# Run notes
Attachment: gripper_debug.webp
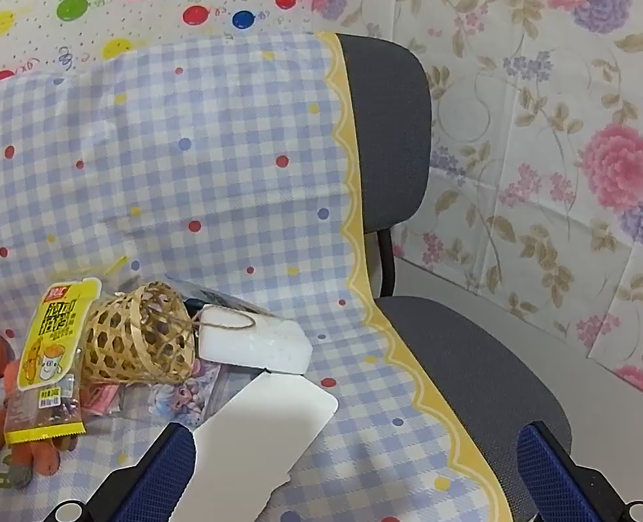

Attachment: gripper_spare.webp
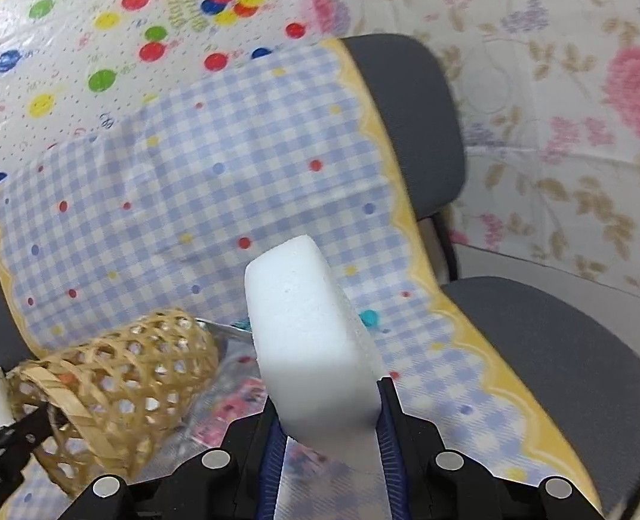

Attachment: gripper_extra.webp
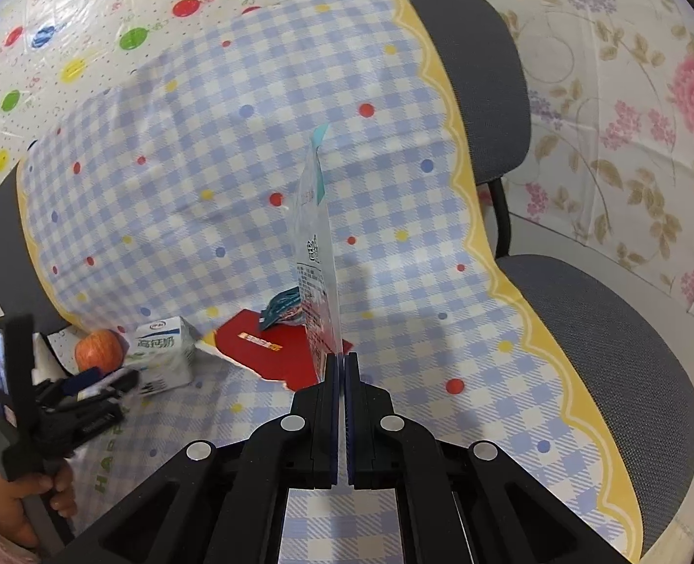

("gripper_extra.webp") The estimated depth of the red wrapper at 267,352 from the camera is 27 cm.
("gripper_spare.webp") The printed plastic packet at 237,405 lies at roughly 32 cm from the camera.
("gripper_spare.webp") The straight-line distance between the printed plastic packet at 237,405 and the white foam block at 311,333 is 26 cm.
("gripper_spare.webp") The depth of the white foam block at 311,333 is 10 cm.
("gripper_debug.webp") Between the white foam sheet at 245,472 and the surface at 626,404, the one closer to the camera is the white foam sheet at 245,472.
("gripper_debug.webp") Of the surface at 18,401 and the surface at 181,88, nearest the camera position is the surface at 18,401.
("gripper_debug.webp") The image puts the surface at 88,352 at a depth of 31 cm.
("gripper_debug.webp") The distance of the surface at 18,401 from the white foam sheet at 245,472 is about 22 cm.
